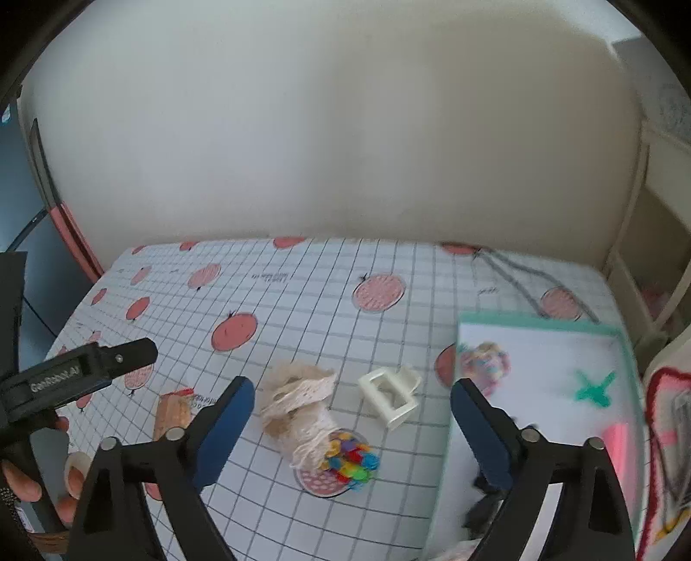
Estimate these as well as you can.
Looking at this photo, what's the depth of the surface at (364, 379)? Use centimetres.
22.6 cm
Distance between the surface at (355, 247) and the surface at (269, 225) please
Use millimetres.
255 mm
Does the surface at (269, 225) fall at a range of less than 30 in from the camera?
yep
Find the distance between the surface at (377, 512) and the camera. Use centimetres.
16.8 cm
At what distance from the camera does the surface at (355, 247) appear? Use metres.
0.408 m
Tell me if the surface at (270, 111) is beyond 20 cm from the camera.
yep
